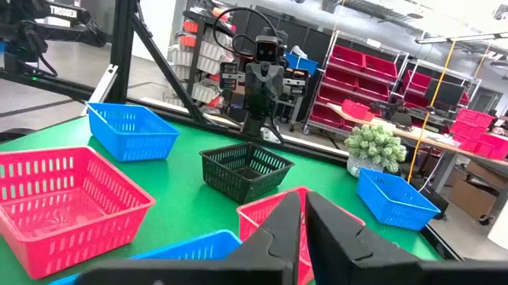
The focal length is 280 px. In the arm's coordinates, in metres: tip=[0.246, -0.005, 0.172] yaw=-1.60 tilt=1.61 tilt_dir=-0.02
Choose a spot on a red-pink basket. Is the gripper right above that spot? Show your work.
Red-pink basket: pixel (74, 206)
Going straight down, the gripper lands: below the image
Error right in the image ≈ -0.211 m
Error up in the image ≈ 0.193 m
Image right, in the arm's axes = (cos(yaw), sin(yaw)) = (cos(-1.60), sin(-1.60)) = (-0.029, -1.000)
Image up, in the arm's axes = (-sin(yaw), cos(yaw)) = (1.000, -0.029)
Move = error right × image right + error up × image up = -0.211 × (-0.029, -1.000) + 0.193 × (1.000, -0.029) = (0.199, 0.205) m
Goal = tip + move = (0.246, -0.005) + (0.199, 0.205) = (0.445, 0.200) m
Distance to move = √(0.199² + 0.205²) = 0.286 m
Lined up (within 0.02 m)? 0.286 ≥ 0.02, so no
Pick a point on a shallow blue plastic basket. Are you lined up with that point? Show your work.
Shallow blue plastic basket: pixel (135, 135)
Going straight down, the gripper lands: below the image
Error right in the image ≈ -0.211 m
Error up in the image ≈ 0.330 m
Image right, in the arm's axes = (cos(yaw), sin(yaw)) = (cos(-1.60), sin(-1.60)) = (-0.029, -1.000)
Image up, in the arm's axes = (-sin(yaw), cos(yaw)) = (1.000, -0.029)
Move = error right × image right + error up × image up = -0.211 × (-0.029, -1.000) + 0.330 × (1.000, -0.029) = (0.336, 0.201) m
Goal = tip + move = (0.246, -0.005) + (0.336, 0.201) = (0.582, 0.196) m
Distance to move = √(0.336² + 0.201²) = 0.392 m
Lined up (within 0.02 m)? 0.392 ≥ 0.02, so no
